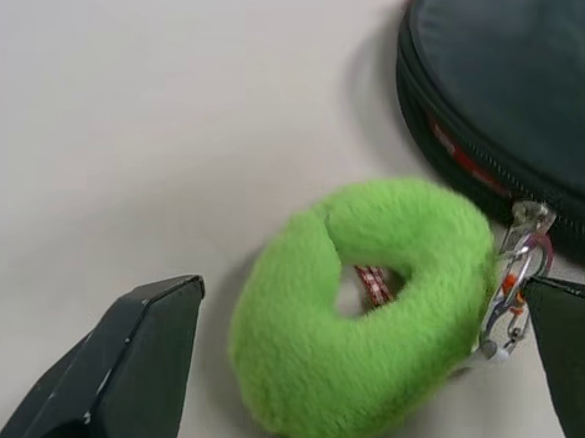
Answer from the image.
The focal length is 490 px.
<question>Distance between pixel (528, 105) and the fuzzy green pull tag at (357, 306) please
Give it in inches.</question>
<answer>Approximately 3.4 in.</answer>
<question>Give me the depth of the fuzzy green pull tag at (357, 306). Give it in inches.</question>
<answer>About 5.3 in from the camera.</answer>
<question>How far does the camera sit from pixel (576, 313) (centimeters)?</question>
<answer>Its depth is about 7.9 cm.</answer>
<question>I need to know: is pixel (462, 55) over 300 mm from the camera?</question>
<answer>No.</answer>
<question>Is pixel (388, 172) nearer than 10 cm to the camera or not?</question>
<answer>No.</answer>
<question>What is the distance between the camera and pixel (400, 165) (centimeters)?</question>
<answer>I'd estimate 17.2 cm.</answer>
